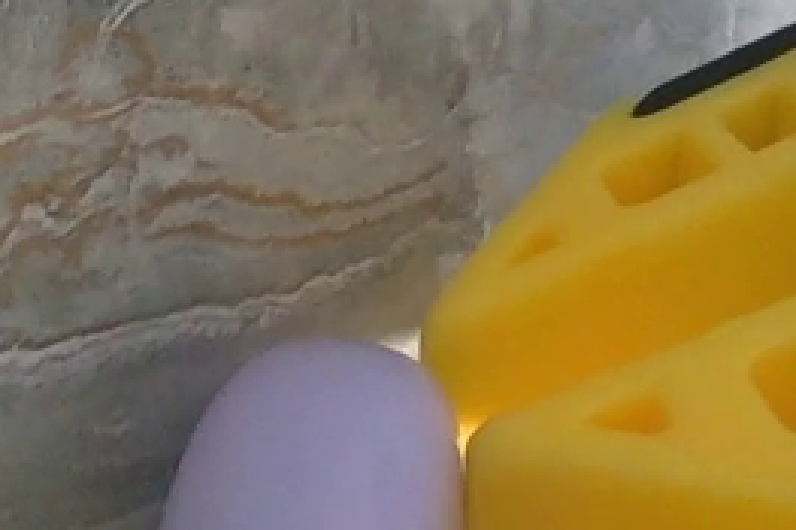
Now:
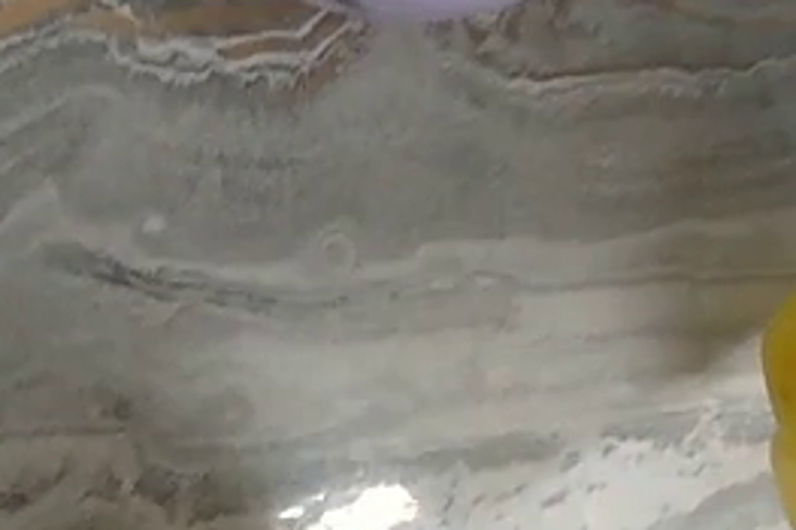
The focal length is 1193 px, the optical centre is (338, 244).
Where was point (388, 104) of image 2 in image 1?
out of view
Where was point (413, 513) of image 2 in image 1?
out of view
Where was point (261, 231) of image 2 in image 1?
out of view
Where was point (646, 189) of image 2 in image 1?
[167, 449]
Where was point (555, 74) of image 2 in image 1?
[59, 337]
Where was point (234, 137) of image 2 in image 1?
out of view
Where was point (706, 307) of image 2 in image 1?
out of view
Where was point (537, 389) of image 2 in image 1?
out of view
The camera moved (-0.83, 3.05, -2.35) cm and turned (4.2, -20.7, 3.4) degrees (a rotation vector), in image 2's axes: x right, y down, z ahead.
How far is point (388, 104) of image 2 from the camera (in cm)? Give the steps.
Same point in image 1: out of view, so can't triangulate
Depth ~ 10.6 cm
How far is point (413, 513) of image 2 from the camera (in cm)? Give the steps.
Same point in image 1: out of view, so can't triangulate
Depth ~ 11.1 cm
